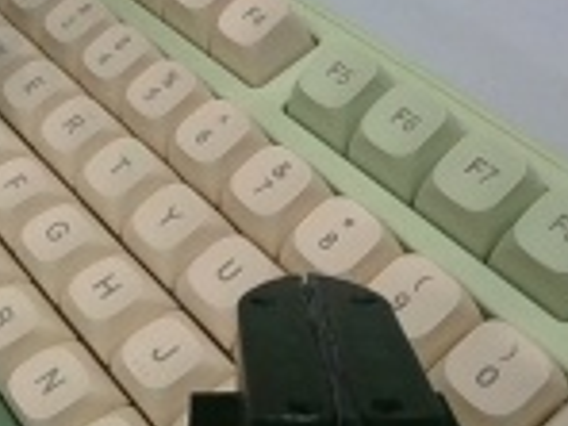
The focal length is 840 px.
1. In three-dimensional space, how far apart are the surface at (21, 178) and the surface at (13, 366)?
1.8 inches
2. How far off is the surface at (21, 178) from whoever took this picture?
7.1 inches
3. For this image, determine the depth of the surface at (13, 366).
5.9 inches
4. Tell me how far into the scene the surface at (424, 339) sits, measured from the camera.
5.5 inches
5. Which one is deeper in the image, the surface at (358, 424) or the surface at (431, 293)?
the surface at (431, 293)
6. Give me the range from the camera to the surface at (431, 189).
6.2 inches
